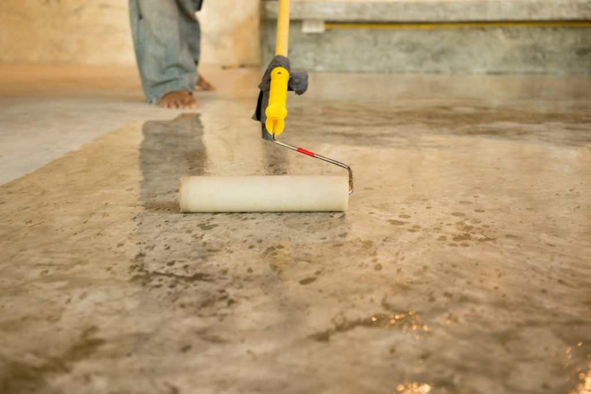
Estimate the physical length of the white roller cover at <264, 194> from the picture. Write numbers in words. Twenty-four centimetres
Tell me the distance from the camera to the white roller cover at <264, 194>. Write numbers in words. One hundred sixteen centimetres
